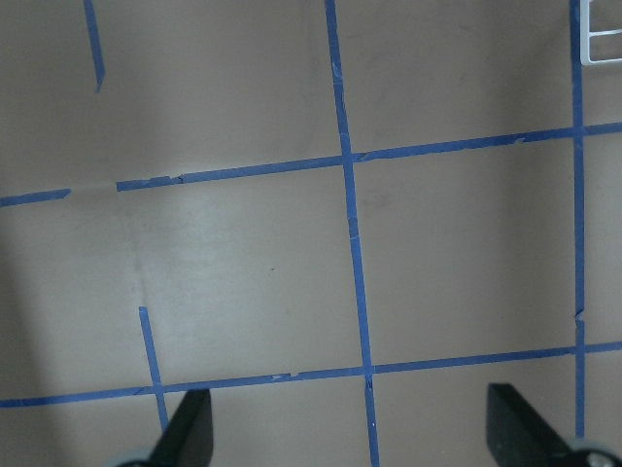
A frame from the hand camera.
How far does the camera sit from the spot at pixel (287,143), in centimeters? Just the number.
47.5
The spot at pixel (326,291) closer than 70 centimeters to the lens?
yes
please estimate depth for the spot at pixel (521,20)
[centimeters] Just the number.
44.5
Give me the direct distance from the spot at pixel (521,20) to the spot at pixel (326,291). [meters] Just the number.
0.340
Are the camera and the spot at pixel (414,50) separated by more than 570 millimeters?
no
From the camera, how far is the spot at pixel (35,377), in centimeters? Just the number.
53.5
